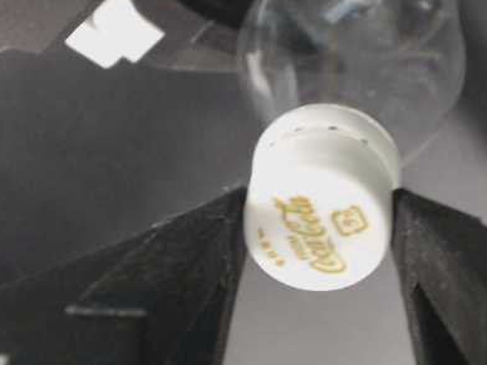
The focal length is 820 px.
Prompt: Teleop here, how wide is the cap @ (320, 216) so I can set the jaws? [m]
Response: 0.027 metres

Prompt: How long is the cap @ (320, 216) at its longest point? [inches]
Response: 1.5 inches

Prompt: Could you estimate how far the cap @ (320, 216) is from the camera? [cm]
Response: 15.4 centimetres

